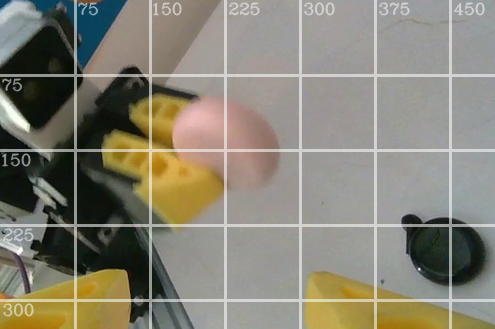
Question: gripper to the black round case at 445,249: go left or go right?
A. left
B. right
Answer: B

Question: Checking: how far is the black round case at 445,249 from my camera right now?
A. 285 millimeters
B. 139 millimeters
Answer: A

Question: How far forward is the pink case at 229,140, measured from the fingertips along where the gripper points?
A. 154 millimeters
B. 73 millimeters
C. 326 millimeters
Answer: B

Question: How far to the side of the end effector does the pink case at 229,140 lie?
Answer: right by 5 millimeters

